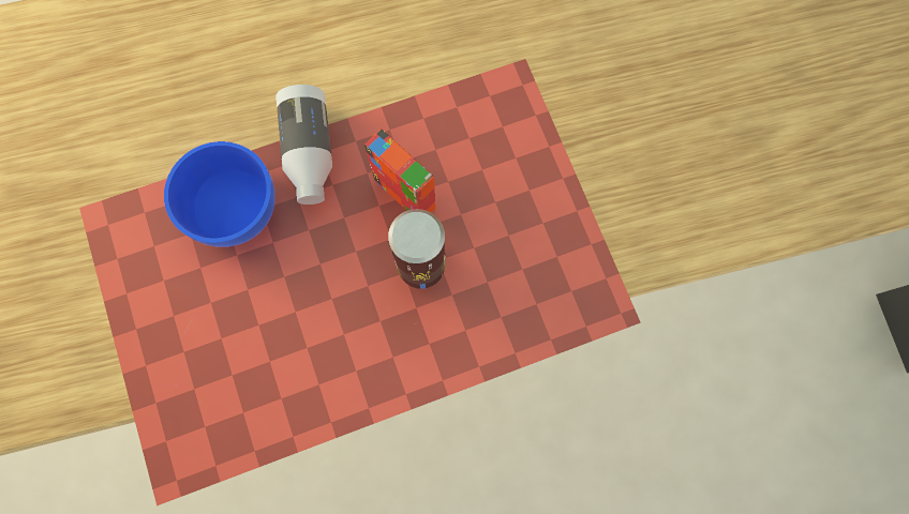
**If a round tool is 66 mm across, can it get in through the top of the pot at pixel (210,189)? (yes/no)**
yes

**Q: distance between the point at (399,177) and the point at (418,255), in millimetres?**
93 mm

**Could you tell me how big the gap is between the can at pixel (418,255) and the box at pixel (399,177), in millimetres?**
23 mm

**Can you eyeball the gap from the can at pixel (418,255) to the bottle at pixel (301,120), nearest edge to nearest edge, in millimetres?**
102 mm

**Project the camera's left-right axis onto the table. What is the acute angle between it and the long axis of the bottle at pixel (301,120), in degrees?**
82 deg

